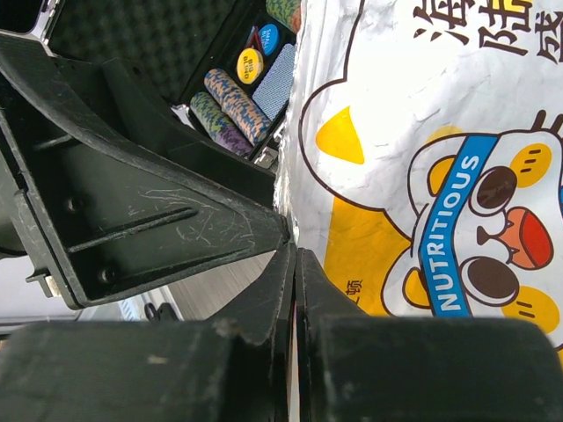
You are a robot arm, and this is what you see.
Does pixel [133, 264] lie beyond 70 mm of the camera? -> Yep
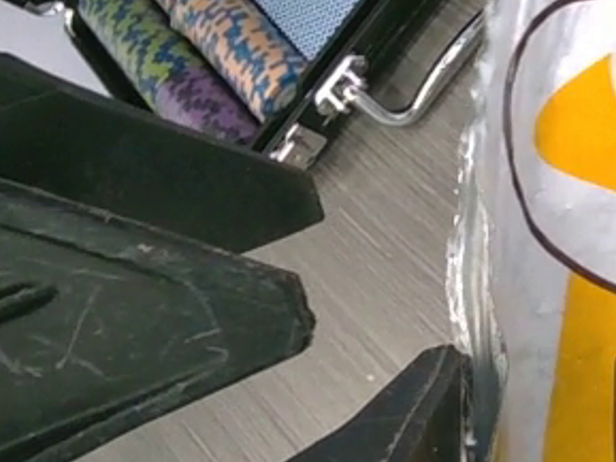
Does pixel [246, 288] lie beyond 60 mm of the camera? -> Yep
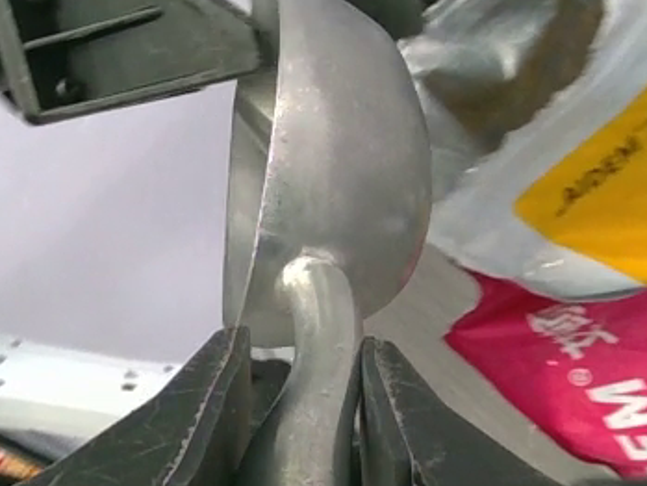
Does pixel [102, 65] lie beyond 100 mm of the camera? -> Yep
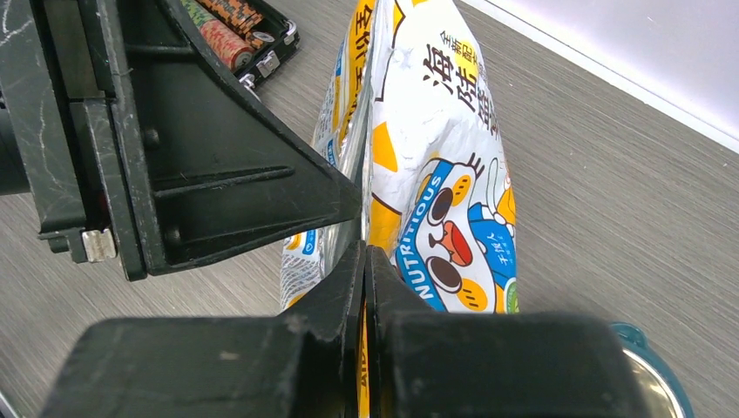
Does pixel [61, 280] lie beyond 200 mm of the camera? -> Yep
